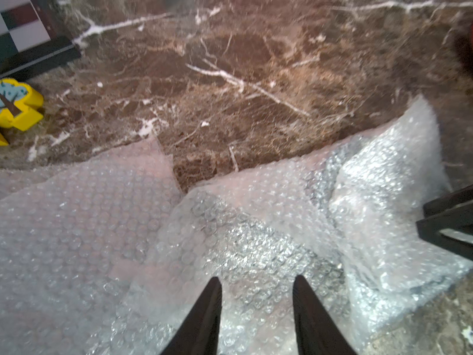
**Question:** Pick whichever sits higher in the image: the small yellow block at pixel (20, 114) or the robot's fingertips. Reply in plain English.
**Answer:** The small yellow block at pixel (20, 114) is higher in the image.

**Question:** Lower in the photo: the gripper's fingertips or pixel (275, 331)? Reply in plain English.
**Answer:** Pixel (275, 331) is lower in the photo.

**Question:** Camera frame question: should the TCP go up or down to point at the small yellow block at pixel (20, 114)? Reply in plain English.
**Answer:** Move up in the image.

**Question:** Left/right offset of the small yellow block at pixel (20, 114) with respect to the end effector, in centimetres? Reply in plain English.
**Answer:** From here, 24.8 centimeters to the left.

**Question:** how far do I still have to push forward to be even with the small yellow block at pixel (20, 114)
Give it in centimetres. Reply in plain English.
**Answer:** About 15.1 centimeters.

